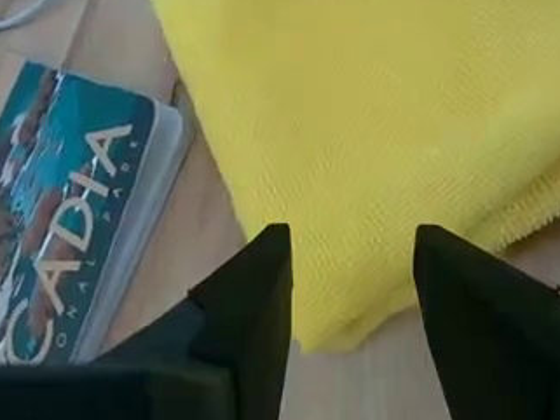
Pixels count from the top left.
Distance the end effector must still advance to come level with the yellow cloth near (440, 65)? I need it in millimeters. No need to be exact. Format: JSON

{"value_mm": 68}

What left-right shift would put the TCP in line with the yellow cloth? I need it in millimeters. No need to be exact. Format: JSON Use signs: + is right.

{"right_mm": 28}

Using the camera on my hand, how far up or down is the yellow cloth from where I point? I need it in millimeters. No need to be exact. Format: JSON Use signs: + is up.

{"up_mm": 24}

